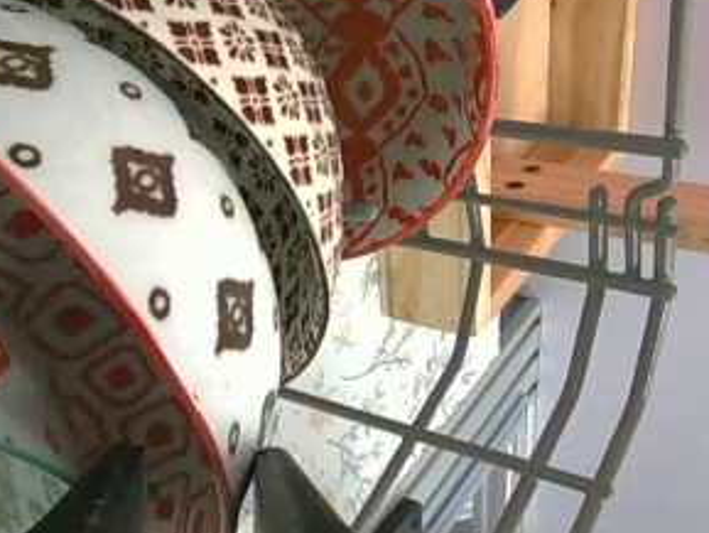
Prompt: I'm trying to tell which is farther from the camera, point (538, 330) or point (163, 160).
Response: Point (538, 330), I'd say.

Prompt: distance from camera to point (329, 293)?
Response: I'd estimate 0.168 metres.

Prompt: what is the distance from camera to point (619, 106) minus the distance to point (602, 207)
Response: Point (619, 106) sits 0.329 metres further back.

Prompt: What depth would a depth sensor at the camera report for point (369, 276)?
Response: Roughly 0.486 metres from the viewpoint.

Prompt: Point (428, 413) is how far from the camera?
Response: Roughly 0.322 metres from the viewpoint.

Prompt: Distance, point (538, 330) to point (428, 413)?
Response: They're about 0.434 metres apart.

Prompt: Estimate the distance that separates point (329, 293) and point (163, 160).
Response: ~0.051 metres

